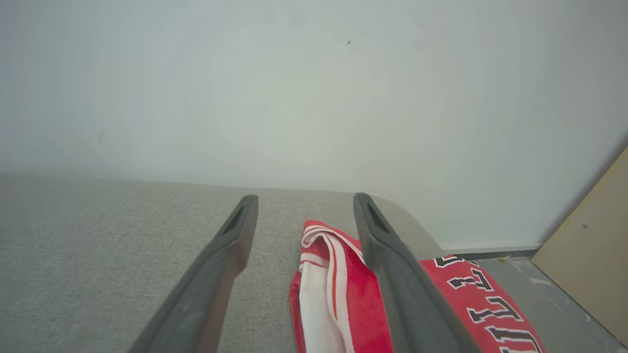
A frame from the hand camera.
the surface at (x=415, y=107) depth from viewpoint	46 cm
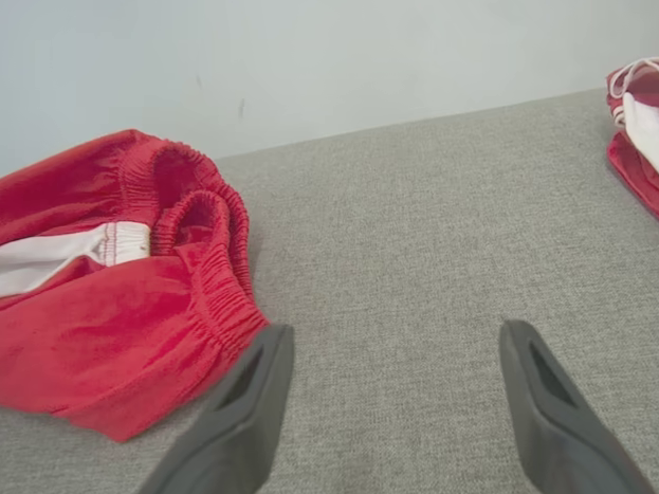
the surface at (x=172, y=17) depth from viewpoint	55 cm
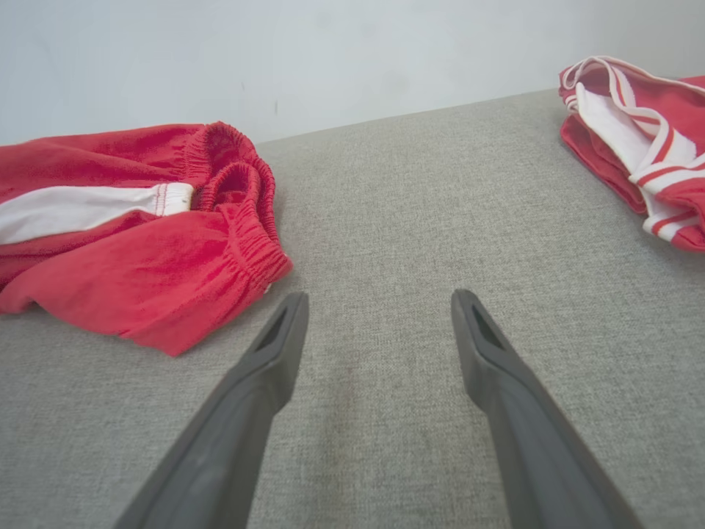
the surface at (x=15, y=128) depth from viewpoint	57 cm
